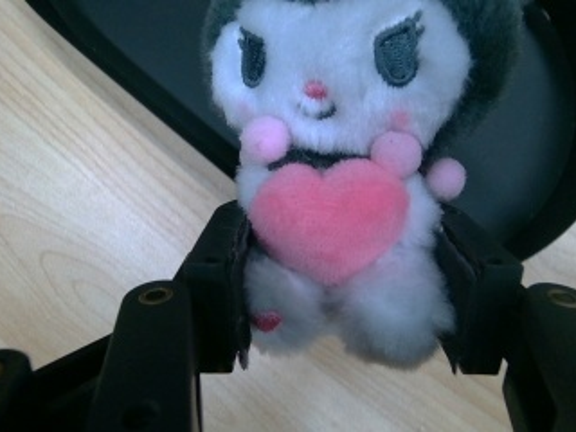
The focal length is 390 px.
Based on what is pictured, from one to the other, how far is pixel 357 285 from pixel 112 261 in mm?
162

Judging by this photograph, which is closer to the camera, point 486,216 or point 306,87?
point 306,87

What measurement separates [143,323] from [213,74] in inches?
1.86

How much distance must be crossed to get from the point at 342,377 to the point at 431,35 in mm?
165

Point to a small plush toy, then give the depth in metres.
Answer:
(337, 180), 0.065 metres

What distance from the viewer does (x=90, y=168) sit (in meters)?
0.20

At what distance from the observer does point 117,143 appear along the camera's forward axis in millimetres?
194

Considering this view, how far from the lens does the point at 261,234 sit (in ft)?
0.23

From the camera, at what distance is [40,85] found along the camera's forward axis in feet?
0.65

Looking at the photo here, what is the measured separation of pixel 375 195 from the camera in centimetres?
6.4

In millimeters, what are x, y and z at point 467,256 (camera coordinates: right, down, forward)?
(34, 8, 74)

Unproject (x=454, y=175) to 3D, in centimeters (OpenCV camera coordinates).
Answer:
(3.3, -0.8, 7.6)

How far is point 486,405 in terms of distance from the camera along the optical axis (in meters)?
0.18

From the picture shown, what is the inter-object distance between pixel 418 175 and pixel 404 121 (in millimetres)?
11

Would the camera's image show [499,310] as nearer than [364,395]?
Yes

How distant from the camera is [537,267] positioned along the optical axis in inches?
7.08

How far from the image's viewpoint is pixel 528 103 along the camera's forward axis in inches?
6.95
